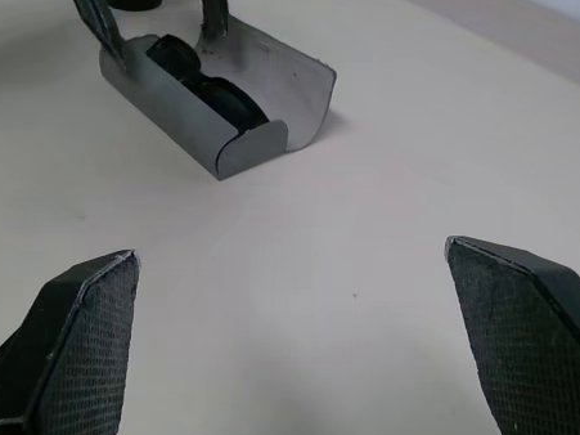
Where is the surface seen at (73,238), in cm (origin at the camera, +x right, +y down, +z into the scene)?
(-10.9, 1.1, 25.0)

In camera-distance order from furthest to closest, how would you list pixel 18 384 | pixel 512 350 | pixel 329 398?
pixel 329 398
pixel 512 350
pixel 18 384

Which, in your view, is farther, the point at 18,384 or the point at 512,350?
the point at 512,350

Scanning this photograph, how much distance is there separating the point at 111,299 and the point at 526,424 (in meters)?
0.067

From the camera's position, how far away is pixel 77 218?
10.32 inches

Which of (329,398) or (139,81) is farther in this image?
(139,81)

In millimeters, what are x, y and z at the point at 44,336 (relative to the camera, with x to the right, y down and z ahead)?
(-32, 15, 63)

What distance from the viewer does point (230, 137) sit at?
0.978 ft

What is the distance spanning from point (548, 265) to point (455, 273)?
2.5 cm

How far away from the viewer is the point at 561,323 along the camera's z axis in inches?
2.75

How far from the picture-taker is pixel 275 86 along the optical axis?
380mm

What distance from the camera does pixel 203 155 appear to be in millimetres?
308

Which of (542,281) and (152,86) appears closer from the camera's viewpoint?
(542,281)

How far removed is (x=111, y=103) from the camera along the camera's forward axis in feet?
1.176

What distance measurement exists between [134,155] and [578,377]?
0.290 m

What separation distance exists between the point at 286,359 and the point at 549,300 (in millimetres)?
151

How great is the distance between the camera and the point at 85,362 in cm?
6.8

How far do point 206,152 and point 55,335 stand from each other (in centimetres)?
24.8

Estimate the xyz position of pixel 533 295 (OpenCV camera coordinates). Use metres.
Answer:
(0.035, 0.011, 0.076)

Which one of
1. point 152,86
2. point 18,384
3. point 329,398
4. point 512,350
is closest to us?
point 18,384

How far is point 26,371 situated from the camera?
58 millimetres

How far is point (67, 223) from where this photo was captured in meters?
0.258

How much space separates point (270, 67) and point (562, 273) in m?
0.332
